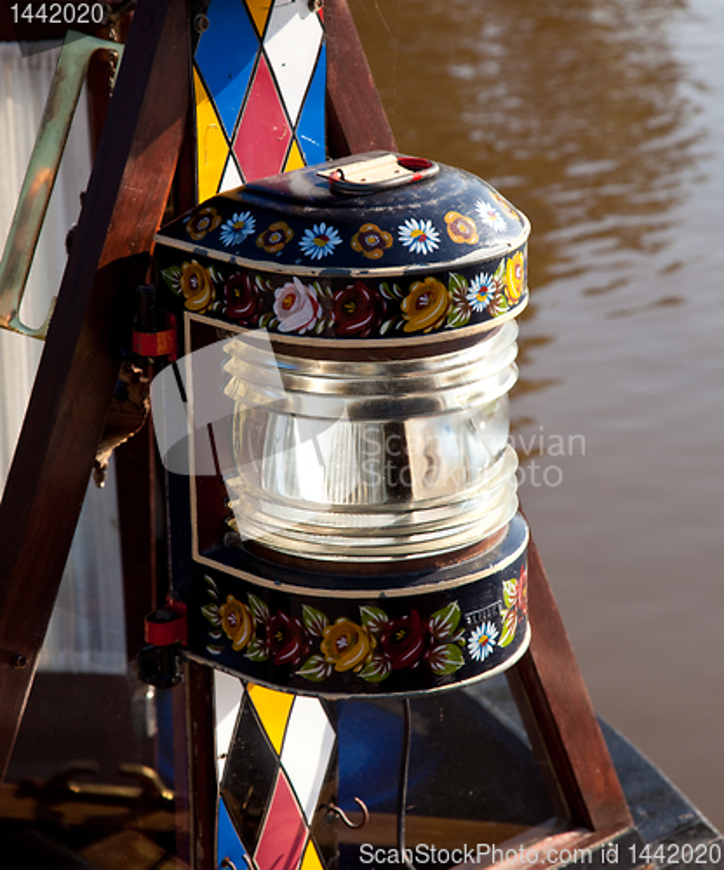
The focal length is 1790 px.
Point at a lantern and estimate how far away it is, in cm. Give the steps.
Pixel: (348, 425)
Opposite edges: (343, 159), (359, 691)
Size in the image = sqrt((359 - 343)**2 + (691 - 159)**2) = 532 px
Physical size ~ 36.5 cm
Depth = focal length * physical size / size in the image = 1790 * 36.5 / 532 = 122.8 cm
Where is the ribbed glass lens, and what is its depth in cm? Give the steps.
Pixel: (371, 451)
Opposite edges: (235, 458), (507, 444)
Size in the image = sqrt((507 - 235)**2 + (458 - 444)**2) = 272 px
Physical size ~ 18.7 cm
Depth = focal length * physical size / size in the image = 1790 * 18.7 / 272 = 123.1 cm
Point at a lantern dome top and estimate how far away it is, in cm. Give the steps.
Pixel: (355, 218)
Opposite edges: (164, 228), (522, 214)
Size in the image = sqrt((522 - 164)**2 + (228 - 214)**2) = 358 px
Physical size ~ 23.9 cm
Depth = focal length * physical size / size in the image = 1790 * 23.9 / 358 = 119.5 cm
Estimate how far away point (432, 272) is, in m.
1.171
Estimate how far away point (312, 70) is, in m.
1.396
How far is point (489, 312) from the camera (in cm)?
121.1
